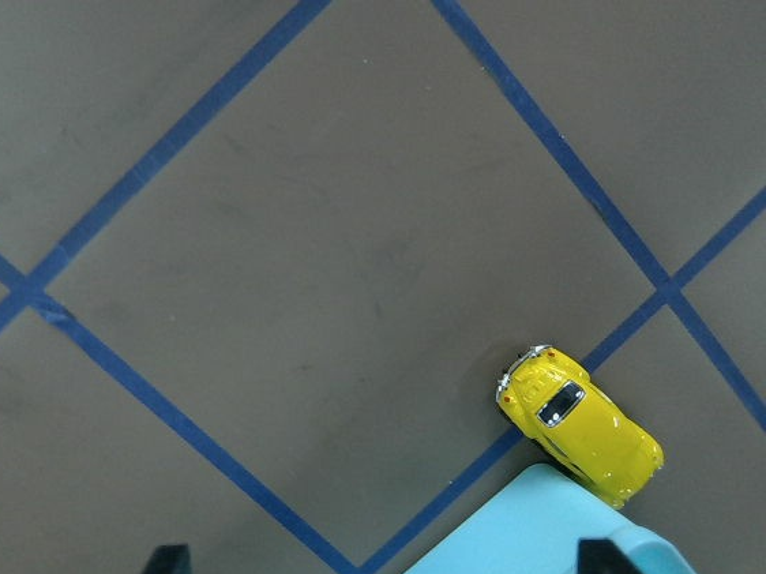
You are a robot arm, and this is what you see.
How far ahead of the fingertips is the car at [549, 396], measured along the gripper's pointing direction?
165 millimeters

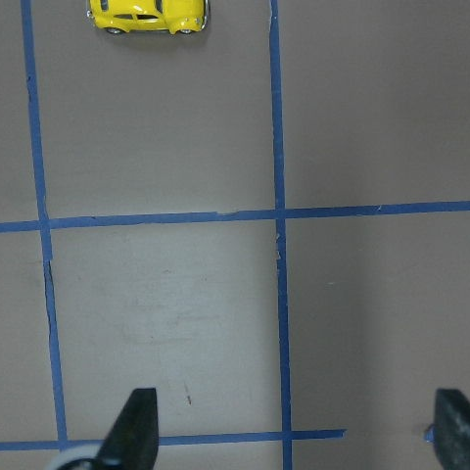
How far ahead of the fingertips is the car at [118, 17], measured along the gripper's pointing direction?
286 millimeters

